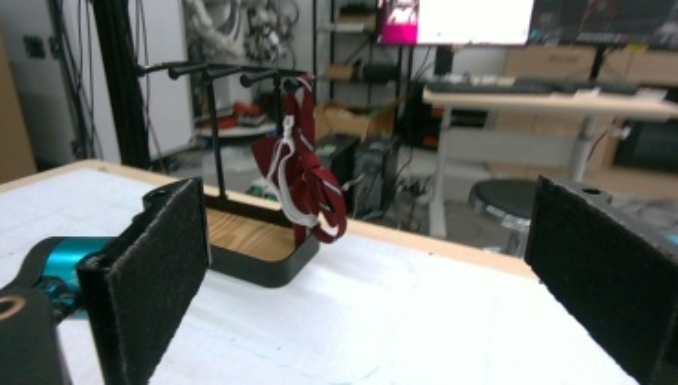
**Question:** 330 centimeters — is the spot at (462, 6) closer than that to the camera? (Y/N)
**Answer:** Y

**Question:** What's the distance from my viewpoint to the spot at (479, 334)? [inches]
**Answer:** 13.0 inches

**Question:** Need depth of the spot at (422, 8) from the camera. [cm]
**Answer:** 162.1 centimeters

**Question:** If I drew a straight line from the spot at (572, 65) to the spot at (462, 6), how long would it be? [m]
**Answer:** 0.949 meters

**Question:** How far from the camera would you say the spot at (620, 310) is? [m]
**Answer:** 0.074 meters

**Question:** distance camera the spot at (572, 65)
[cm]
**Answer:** 214.4 centimeters

